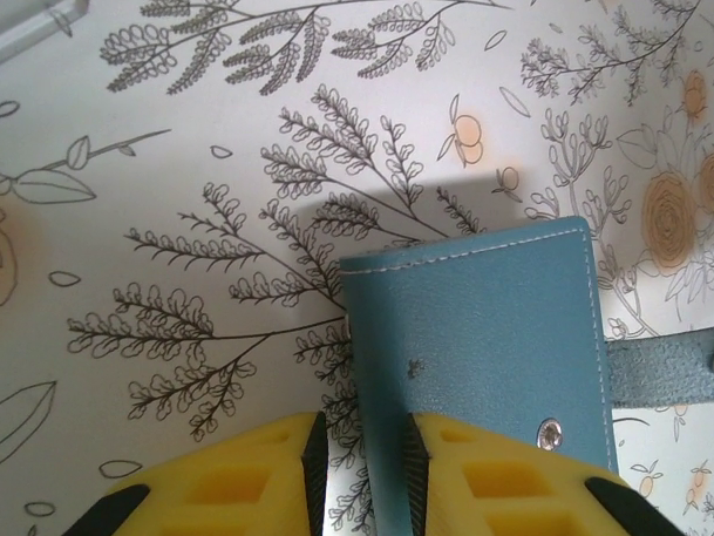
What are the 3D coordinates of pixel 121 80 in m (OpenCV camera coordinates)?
(-0.044, -0.035, 0.085)

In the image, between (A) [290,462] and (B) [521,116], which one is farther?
(B) [521,116]

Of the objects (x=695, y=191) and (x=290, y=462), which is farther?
(x=695, y=191)

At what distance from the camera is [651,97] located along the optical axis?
0.171m

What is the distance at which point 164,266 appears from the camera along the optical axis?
0.293ft

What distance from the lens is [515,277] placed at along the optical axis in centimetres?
10.6

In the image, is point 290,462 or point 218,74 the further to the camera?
point 218,74

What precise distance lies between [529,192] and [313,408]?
0.090 m

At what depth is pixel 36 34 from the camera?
79 mm

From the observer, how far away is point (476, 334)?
0.101 meters

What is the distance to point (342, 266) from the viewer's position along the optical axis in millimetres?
97

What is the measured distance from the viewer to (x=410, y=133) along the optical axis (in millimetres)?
117

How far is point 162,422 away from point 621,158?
167 millimetres

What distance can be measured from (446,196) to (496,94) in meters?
0.036

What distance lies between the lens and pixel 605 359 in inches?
4.86

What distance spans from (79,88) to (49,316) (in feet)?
0.135

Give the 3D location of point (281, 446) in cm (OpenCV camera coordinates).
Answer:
(-1.2, 2.9, 7.5)

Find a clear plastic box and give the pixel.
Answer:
(20, 12)
